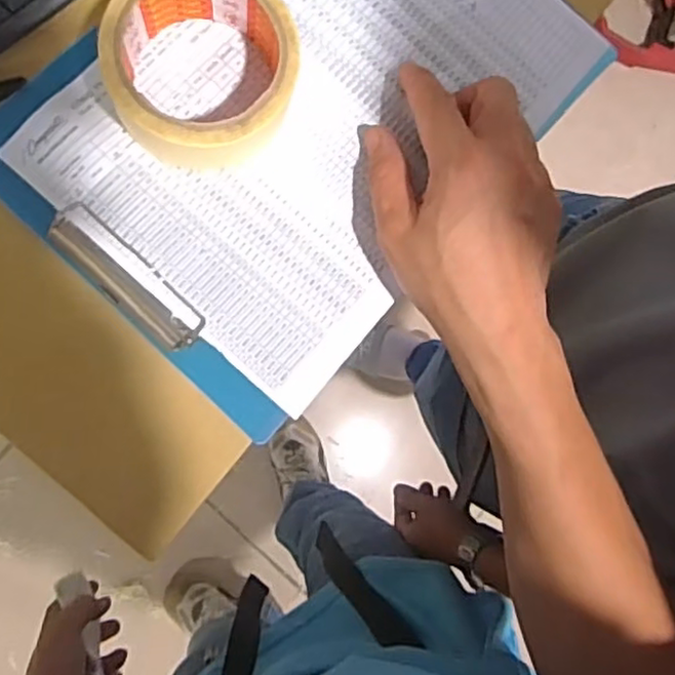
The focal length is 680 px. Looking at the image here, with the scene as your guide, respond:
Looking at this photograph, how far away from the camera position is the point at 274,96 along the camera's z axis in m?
0.33

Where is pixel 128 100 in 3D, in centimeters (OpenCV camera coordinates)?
(-10.1, -11.6, 31.3)

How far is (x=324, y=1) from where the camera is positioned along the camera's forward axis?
14.87 inches

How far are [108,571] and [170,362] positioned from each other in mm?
1220

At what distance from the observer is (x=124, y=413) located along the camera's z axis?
35.7 centimetres

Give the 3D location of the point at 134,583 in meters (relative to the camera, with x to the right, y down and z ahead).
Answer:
(-0.414, 0.482, 1.434)

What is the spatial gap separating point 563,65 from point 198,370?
0.28 m

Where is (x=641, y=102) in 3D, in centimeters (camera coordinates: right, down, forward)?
(71.9, -57.0, 158.6)

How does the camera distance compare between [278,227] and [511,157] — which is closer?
[511,157]

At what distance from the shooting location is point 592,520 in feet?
1.16

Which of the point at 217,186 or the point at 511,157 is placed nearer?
the point at 511,157

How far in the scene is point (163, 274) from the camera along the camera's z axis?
0.36 m

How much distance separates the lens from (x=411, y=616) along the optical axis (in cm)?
56.8

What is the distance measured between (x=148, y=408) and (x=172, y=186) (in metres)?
0.12

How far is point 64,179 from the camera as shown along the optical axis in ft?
1.15

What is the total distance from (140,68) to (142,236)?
9.4cm

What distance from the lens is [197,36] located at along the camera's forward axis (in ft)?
1.20

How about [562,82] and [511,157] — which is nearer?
[511,157]

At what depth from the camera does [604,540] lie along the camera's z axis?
1.186 feet

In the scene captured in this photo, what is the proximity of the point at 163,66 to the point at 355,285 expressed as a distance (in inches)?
6.38

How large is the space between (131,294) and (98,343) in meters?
0.03
